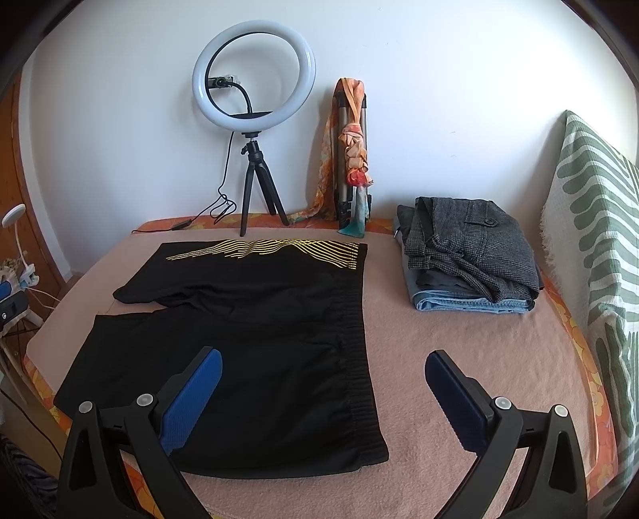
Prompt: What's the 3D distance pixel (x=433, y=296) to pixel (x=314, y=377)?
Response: I get 19.7 centimeters.

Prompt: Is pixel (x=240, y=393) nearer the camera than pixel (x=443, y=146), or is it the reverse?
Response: Pixel (x=240, y=393), it seems.

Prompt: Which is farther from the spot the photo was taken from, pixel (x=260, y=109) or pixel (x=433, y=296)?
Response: It's pixel (x=260, y=109).

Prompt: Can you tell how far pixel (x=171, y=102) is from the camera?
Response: It's 44.1 centimeters away.

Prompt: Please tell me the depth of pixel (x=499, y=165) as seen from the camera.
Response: I'd estimate 42.8 centimeters.

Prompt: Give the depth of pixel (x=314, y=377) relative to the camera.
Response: Somewhere near 25.3 centimeters.

